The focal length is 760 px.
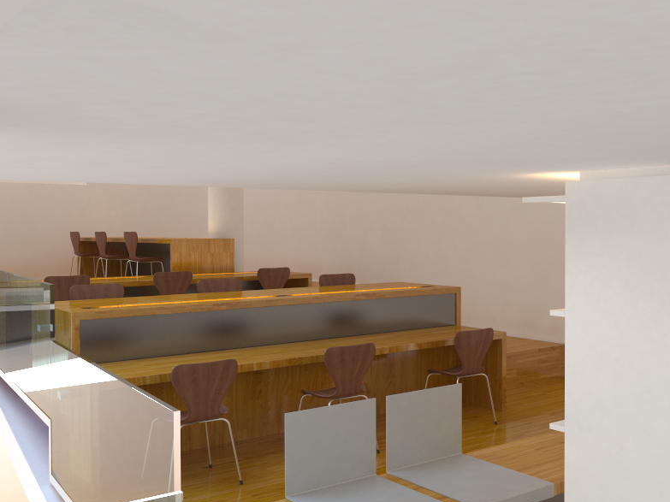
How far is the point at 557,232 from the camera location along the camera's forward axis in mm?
7181

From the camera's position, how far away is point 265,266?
11442 millimetres

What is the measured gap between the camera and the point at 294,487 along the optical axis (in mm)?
3002

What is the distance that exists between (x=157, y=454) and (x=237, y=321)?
2.29 m

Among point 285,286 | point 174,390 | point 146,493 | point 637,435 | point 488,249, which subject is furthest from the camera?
point 285,286

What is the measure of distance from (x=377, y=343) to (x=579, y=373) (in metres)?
3.16

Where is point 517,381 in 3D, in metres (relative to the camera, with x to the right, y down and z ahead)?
(1.60, 1.15, 6.70)

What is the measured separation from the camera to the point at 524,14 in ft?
1.87

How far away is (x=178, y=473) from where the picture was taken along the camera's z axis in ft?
8.68

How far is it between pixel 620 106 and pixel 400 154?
0.67m

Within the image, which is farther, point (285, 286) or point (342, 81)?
point (285, 286)

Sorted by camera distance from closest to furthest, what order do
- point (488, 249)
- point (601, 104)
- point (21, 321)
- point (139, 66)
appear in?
point (139, 66)
point (601, 104)
point (21, 321)
point (488, 249)

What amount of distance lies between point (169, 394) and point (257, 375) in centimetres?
63

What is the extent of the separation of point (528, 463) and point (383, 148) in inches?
93.1

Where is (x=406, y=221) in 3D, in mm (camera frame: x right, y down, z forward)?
(831, -351, 8892)

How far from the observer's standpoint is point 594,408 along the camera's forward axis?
2087 millimetres

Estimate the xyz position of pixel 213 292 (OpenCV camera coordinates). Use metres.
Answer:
(-0.91, 0.32, 5.71)

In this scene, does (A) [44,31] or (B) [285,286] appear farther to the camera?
(B) [285,286]

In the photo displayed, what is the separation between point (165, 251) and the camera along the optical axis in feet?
32.8

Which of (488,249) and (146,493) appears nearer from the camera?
(146,493)

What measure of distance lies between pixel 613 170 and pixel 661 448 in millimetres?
731

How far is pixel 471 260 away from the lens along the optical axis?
8.06 m

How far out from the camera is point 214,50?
680 mm
